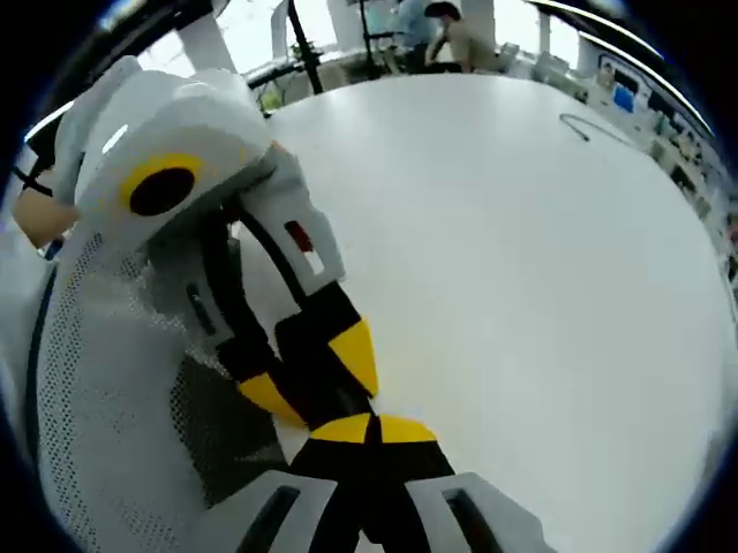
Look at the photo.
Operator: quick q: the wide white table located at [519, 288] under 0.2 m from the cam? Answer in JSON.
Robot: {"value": true}
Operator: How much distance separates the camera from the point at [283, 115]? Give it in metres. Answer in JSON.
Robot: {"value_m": 0.417}
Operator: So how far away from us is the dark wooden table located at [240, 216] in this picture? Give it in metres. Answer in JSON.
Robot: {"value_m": null}
